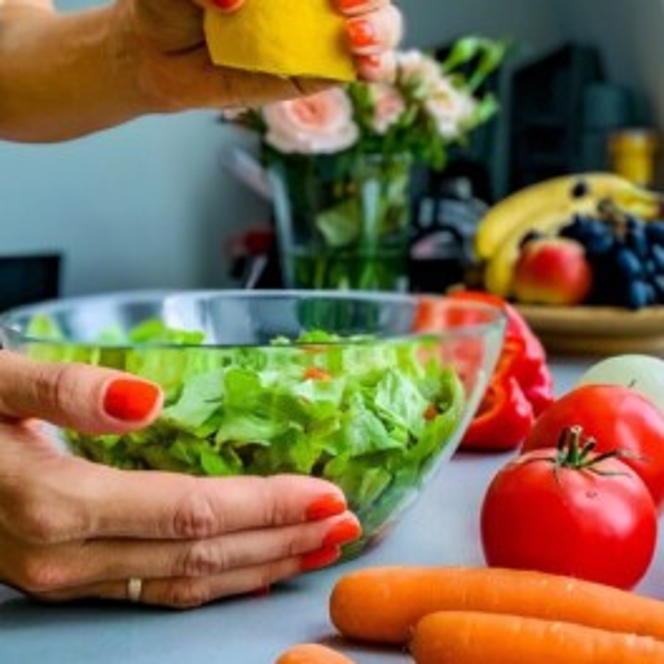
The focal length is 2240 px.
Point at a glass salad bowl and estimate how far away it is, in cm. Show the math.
Pixel: (282, 381)
Opposite edges: (1, 340), (479, 401)
Size in the image = √((479 - 1)² + (401 - 340)²) = 482 px
True size ≈ 19.8 cm
Depth = focal length · true size / size in the image = 2240 · 19.8 / 482 = 92.0 cm
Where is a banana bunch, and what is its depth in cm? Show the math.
Pixel: (549, 217)
Opposite edges: (476, 250), (630, 182)
Size in the image = √((630 - 476)² + (250 - 182)²) = 168 px
True size ≈ 14.5 cm
Depth = focal length · true size / size in the image = 2240 · 14.5 / 168 = 193.3 cm
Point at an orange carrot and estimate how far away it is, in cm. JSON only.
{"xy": [501, 592], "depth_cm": 84.8}
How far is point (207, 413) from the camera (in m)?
0.89
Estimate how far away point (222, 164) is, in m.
2.62
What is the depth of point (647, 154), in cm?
220.4
